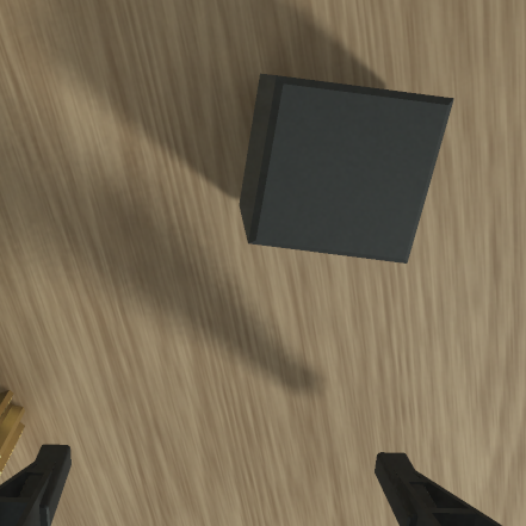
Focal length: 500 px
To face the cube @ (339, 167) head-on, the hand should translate 1 in right and 4 in up.
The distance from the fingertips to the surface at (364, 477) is 2 in.
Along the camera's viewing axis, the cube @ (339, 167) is 4 in out.
